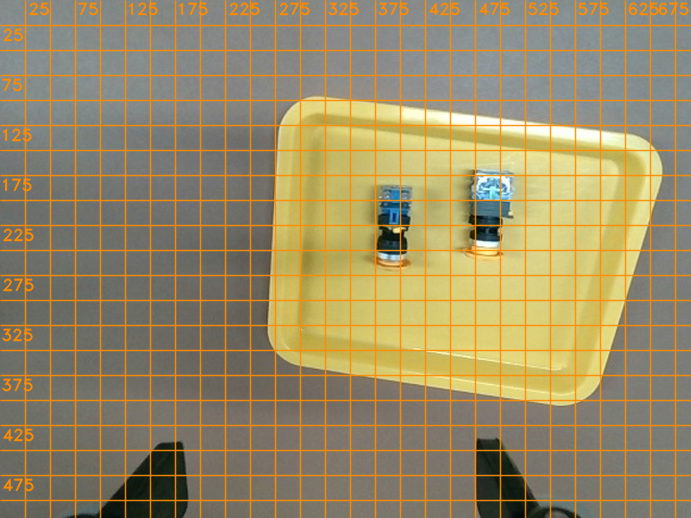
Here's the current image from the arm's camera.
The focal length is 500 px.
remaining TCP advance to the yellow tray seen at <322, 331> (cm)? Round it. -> 36
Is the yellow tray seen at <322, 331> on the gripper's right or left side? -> left
